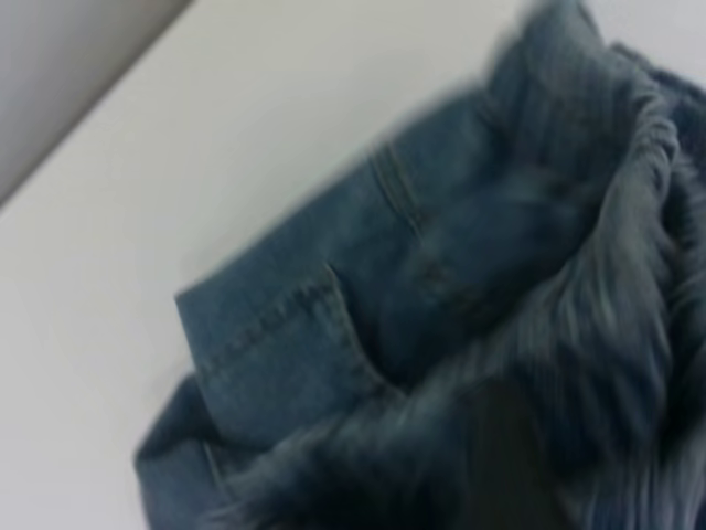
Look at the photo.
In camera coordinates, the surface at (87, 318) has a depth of 43.5 centimeters.
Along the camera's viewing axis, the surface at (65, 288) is 44.1 centimeters out.
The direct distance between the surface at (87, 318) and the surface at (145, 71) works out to 16.3 centimeters.
